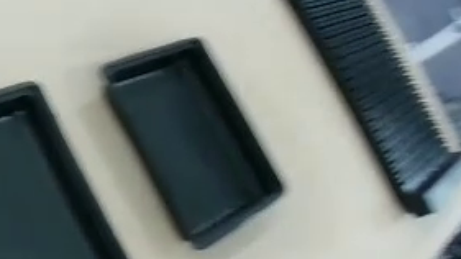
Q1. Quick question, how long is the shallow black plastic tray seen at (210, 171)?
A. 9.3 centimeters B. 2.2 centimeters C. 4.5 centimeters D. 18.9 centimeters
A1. D

